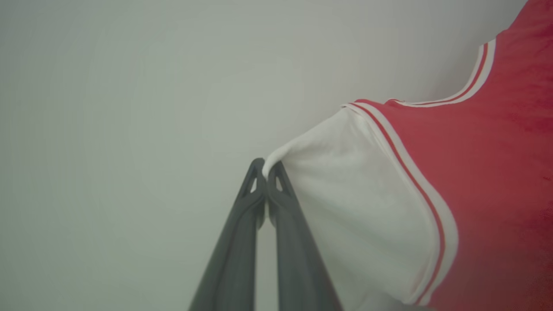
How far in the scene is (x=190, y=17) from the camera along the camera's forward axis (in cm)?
22.7
